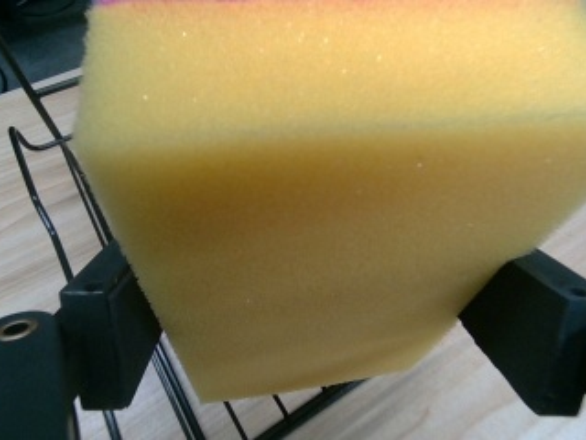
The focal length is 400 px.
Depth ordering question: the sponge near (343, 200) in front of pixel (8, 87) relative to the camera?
yep
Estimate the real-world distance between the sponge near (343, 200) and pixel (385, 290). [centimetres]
2.8 centimetres
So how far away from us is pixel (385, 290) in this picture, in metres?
0.066 metres
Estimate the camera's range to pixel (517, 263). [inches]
2.8 inches
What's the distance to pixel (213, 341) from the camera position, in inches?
2.8 inches
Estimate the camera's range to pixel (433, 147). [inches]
1.5 inches
